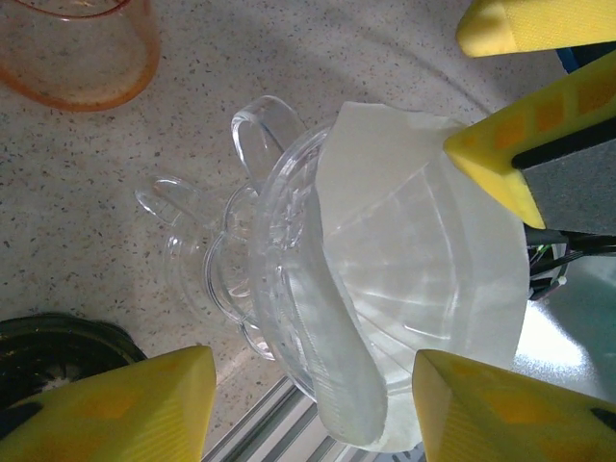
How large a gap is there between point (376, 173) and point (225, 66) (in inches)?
8.17

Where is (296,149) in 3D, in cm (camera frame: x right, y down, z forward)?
(-0.3, -2.5, 11.6)

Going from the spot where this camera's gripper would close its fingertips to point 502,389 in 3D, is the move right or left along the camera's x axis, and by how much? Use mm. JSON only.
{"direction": "right", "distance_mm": 35}

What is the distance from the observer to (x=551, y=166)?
0.308 feet

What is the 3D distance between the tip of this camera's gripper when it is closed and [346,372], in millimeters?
13

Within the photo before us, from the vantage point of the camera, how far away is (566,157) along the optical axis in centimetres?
9.2

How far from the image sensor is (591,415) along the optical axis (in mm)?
60

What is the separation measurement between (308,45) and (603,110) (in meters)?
0.287

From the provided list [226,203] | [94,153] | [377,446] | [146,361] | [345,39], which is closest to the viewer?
[146,361]

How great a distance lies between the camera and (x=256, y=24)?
310 millimetres

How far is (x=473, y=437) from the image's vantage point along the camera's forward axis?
0.061 metres

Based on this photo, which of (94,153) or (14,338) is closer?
(14,338)

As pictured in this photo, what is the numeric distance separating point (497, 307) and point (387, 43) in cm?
31.5

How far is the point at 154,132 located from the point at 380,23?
253 millimetres

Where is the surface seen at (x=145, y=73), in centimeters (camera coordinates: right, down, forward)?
(-11.5, -11.1, 26.3)

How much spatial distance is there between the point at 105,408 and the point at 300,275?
5.4 centimetres

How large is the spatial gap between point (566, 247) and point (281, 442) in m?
0.332

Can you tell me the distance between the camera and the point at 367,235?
6.62 inches

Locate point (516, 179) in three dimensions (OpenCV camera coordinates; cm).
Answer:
(5.7, -1.4, 10.1)

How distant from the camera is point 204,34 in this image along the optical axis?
0.288m

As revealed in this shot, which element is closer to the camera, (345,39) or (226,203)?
(226,203)

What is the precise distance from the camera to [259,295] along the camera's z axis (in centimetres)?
10.8

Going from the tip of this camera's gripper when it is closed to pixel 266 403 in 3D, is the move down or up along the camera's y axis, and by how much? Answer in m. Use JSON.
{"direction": "down", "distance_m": 0.096}

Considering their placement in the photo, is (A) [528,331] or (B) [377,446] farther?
(A) [528,331]

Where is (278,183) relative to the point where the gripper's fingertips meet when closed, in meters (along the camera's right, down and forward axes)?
(-0.010, -0.048, 0.017)

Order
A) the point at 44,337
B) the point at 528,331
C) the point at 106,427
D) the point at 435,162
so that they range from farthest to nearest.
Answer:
1. the point at 528,331
2. the point at 44,337
3. the point at 435,162
4. the point at 106,427

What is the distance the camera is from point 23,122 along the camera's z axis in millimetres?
229
